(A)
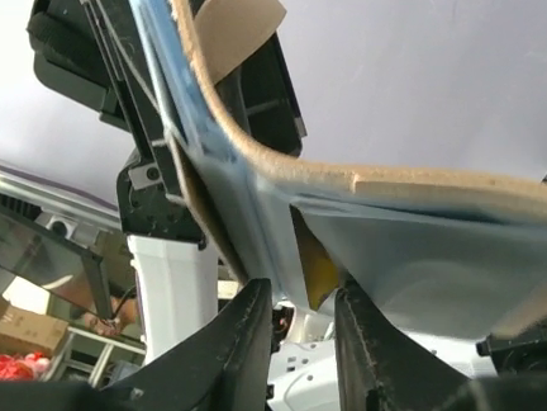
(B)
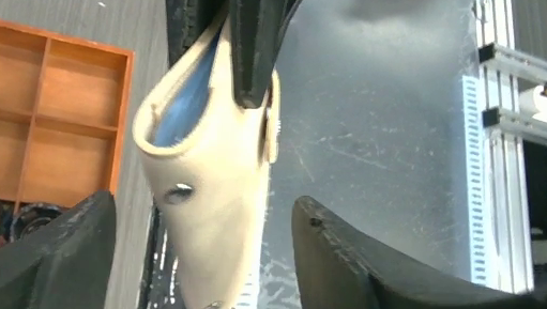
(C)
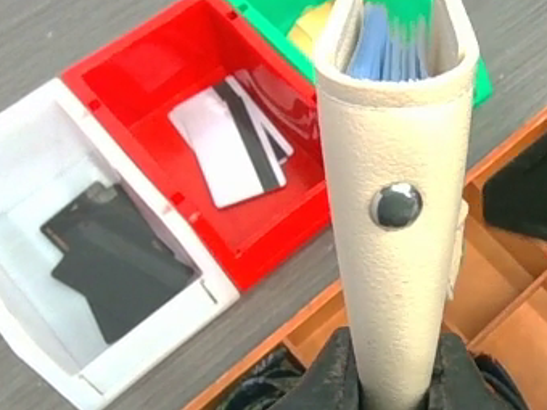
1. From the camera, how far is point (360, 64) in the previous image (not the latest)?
688 mm
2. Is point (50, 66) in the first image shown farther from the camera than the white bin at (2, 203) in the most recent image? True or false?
False
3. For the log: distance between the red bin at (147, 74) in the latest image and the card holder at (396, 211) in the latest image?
465 mm
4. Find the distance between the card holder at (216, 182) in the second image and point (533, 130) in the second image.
814 mm
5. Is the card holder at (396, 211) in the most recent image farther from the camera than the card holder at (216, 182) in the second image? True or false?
False
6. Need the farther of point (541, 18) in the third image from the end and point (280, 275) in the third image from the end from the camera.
Point (541, 18) in the third image from the end
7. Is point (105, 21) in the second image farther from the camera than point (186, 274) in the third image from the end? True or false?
True
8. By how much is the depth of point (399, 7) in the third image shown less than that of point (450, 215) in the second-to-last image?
180 mm
